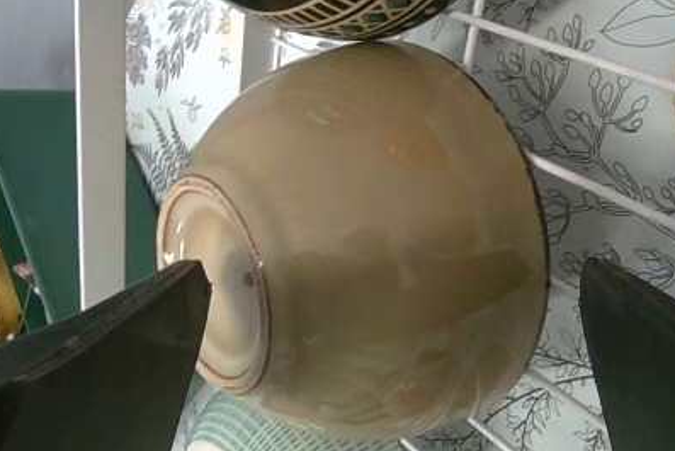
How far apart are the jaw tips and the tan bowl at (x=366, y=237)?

About 1.4 centimetres

